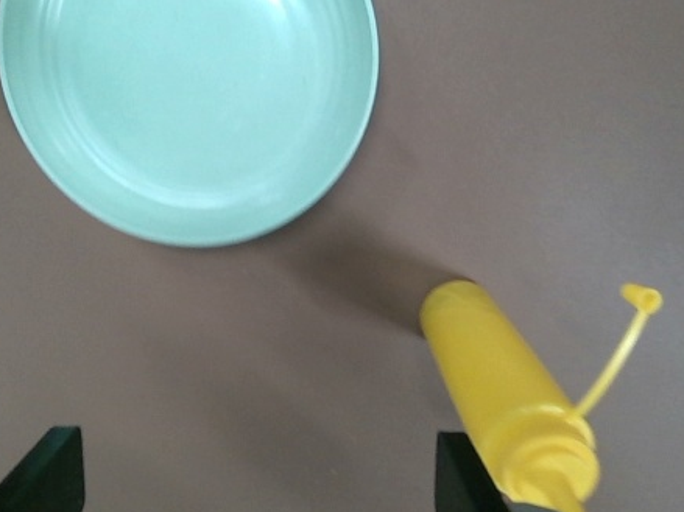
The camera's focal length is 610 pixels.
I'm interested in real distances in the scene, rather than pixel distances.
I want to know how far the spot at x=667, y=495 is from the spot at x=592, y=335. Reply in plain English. Approximately 14.2 cm.
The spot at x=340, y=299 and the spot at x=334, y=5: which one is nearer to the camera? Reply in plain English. The spot at x=334, y=5.
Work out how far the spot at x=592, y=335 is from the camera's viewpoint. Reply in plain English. The spot at x=592, y=335 sits about 40.0 cm away.
